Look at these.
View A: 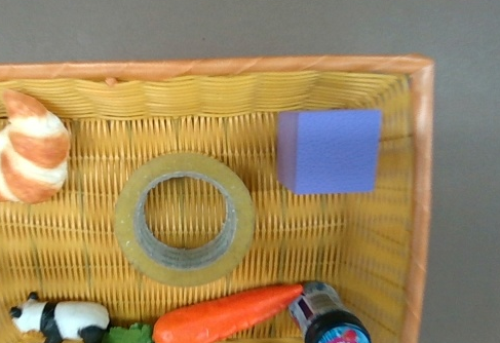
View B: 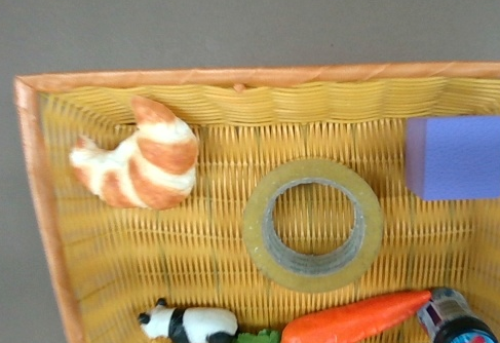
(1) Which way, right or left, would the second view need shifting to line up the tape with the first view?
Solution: Left.
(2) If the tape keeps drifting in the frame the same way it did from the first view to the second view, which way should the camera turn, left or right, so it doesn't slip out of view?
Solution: Right.
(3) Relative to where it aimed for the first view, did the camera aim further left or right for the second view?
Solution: Left.
